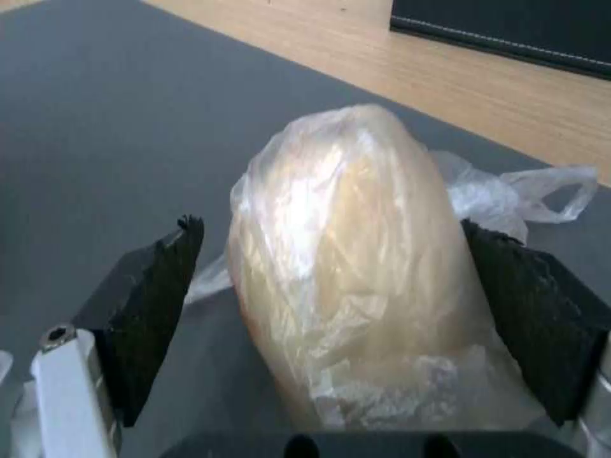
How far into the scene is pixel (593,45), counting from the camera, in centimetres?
Maybe 24 centimetres.
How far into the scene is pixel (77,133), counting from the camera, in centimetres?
Maybe 19 centimetres.
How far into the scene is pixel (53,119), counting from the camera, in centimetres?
Maybe 19 centimetres.
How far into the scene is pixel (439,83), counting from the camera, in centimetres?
Maybe 24 centimetres.
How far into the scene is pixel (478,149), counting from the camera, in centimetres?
Maybe 20 centimetres.
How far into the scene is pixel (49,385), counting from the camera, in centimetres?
Maybe 6 centimetres.
